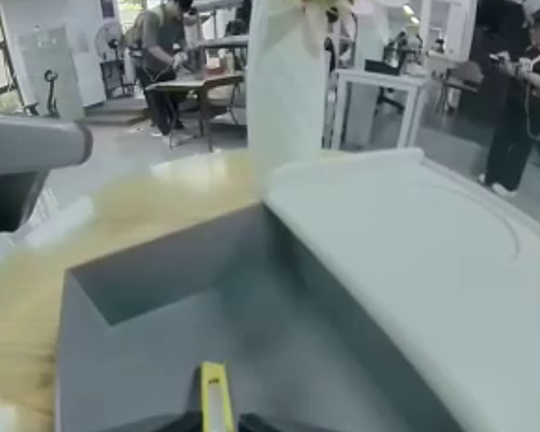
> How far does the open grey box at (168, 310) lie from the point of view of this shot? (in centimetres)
The open grey box at (168, 310) sits 17.4 centimetres from the camera.
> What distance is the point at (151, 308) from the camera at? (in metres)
From where the picture was taken, the point at (151, 308) is about 0.173 metres away.
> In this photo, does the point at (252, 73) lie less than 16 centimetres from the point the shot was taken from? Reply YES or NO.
NO
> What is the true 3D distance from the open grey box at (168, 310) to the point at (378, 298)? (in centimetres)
The real-world distance between the open grey box at (168, 310) and the point at (378, 298) is approximately 13.5 centimetres.
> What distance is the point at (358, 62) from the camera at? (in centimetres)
The camera sees the point at (358, 62) at a depth of 270.5 centimetres.
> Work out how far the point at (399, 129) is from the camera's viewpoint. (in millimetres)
Seen from the camera, the point at (399, 129) lies at a depth of 2974 millimetres.
